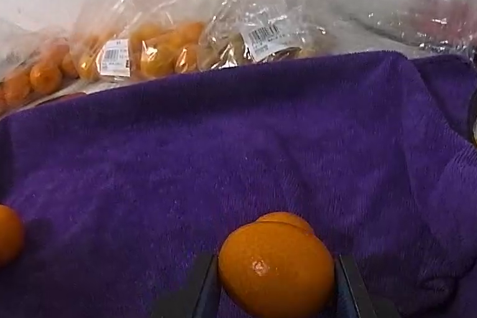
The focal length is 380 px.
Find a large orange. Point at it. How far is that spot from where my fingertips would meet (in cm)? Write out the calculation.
Where the fingertips would meet: at (279, 273), depth ≈ 12.9 cm
Large orange: at (277, 270), depth ≈ 10.0 cm
Ahead = object depth - fingertip depth = 10.0 - 12.9 = -2.9 cm
Right of the fingertips ≈ -0.1 cm
Down from the fingertips ≈ -0.9 cm
Distance = sqrt(ahead^2 + right^2 + down^2) = sqrt((-2.9)^2 + (-0.1)^2 + (-0.9)^2) = 3.0 cm
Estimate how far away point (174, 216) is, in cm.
19.8
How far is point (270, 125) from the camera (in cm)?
24.5
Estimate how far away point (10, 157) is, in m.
0.259
